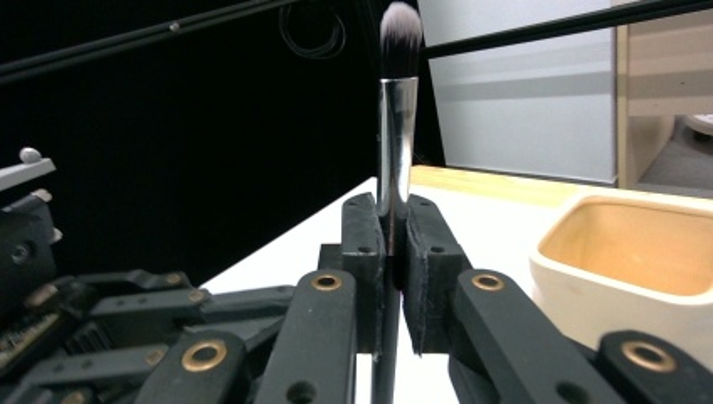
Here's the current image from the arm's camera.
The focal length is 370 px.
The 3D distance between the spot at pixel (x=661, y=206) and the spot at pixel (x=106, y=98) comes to 132.3 centimetres.
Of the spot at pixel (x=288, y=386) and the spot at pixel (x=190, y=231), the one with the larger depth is the spot at pixel (x=190, y=231).
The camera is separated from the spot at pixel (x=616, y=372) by 5.2 centimetres.
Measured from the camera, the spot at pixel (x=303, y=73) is 147.6 centimetres away.
